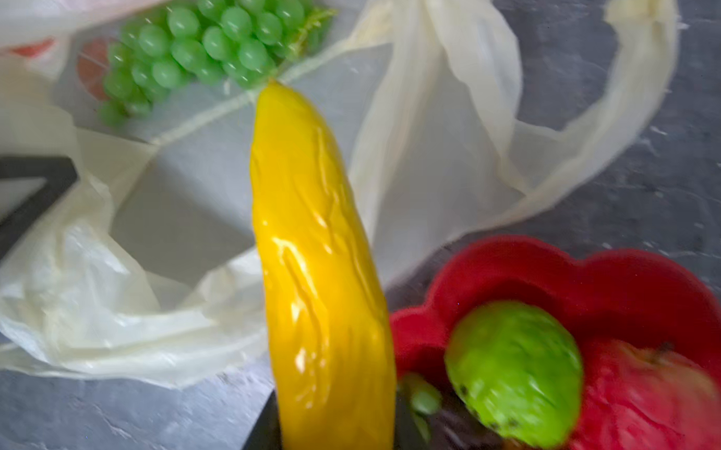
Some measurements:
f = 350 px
Operator: i need the depth for the spot at (44, 205)
(Unit: m) Reply in plain English.
Robot: Somewhere near 0.179 metres.
Operator: For my depth test, please say which of the spot at (388, 417) and the spot at (545, 109) is the farther object. Reply in plain English.
Robot: The spot at (545, 109).
Operator: Guess how far the spot at (228, 116) is from the lens. (Unit: m) Reply in plain English.
Robot: It's 0.264 metres away.
Operator: What's the z-distance of the spot at (602, 437) from the camera (m)? Reply in plain English.
Robot: Somewhere near 0.193 metres.
